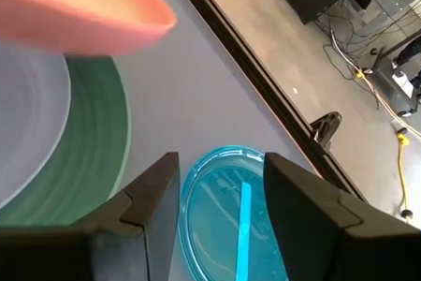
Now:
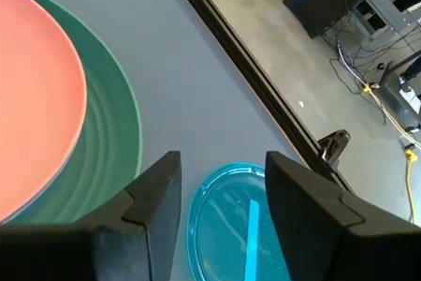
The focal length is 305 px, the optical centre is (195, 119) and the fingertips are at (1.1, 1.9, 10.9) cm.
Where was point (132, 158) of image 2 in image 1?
[120, 144]
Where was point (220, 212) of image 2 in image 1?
[212, 194]
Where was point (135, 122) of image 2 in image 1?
[122, 108]
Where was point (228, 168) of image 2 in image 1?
[219, 150]
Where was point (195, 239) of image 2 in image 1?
[187, 216]
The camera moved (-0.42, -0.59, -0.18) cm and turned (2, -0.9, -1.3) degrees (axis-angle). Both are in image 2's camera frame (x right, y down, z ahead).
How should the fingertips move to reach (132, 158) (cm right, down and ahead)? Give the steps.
Match in image 1: (120, 144)
Lens distortion: small
Without the rotation = (120, 144) rotated by (-2, 0.9, 1.3) degrees = (124, 153)
Disparity in x = 124 − 132 = -8 px, too small to triangulate
Depth by eye ≈ 23.1 cm
Right of the camera = (x − centre x) × depth ÷ focal length = (132 − 195) × 23.1 ÷ 305 = -4.8 cm
Down from the camera = (y − centre y) × depth ÷ focal length = (158 − 119) × 23.1 ÷ 305 = 3.0 cm
Offset = (right, down, depth) − fingertips = (-4.8, 3.0, 23.1) − (1.1, 1.9, 10.9) = (-5.9, 1.1, 12.2) cm
Would closing now pinch that exact spot? no
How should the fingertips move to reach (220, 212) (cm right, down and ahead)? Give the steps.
Match in image 1: (212, 194)
Lens distortion: small
Without the rotation = (212, 194) rotated by (-2, 0.9, 1.3) degrees = (215, 206)
Disparity in y = 206 − 212 = -6 px, too small to triangulate
Depth by eye ≈ 28.3 cm
Right of the camera = (x − centre x) × depth ÷ focal length = (220 − 195) × 28.3 ÷ 305 = 2.3 cm
Down from the camera = (y − centre y) × depth ÷ focal length = (212 − 119) × 28.3 ÷ 305 = 8.6 cm
Offset = (right, down, depth) − fingertips = (2.3, 8.6, 28.3) − (1.1, 1.9, 10.9) = (1.2, 6.7, 17.4) cm
Would closing now pinch that exact spot? no
